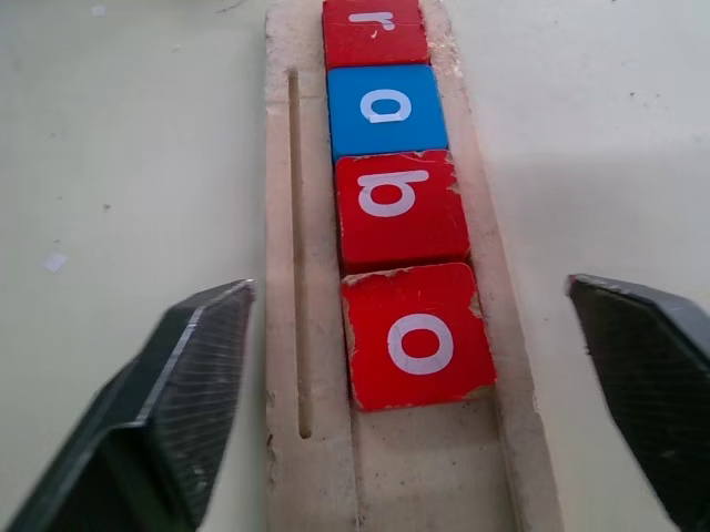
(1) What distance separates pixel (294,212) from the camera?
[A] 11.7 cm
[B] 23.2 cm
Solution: [A]
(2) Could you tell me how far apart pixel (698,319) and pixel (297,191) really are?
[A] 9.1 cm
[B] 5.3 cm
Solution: [A]
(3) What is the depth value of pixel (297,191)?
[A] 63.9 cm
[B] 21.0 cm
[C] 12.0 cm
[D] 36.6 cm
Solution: [C]
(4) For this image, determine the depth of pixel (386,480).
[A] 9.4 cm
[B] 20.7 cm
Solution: [A]
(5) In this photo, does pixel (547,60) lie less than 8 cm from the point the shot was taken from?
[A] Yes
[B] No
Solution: [B]
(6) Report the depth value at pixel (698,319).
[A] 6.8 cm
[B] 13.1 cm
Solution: [A]
